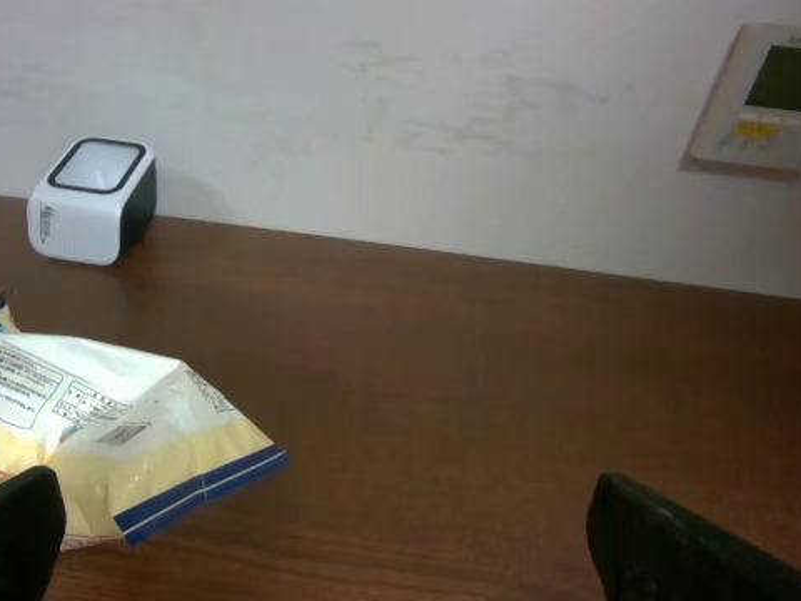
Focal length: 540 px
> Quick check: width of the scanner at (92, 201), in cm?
11.9cm
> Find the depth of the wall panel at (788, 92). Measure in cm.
50.6cm
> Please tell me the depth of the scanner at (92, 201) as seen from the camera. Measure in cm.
49.3cm
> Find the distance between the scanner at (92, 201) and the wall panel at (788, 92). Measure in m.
0.658m
